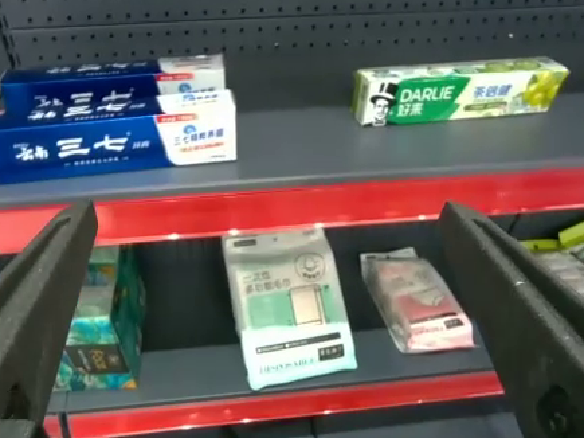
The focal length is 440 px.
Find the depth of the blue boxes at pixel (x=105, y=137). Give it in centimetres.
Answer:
38.6 centimetres
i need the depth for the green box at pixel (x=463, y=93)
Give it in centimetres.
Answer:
46.4 centimetres
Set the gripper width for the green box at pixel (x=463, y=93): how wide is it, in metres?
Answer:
0.061 metres
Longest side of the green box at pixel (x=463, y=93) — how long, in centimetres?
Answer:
22.7 centimetres
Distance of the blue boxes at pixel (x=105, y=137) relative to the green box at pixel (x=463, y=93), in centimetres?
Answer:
36.8 centimetres
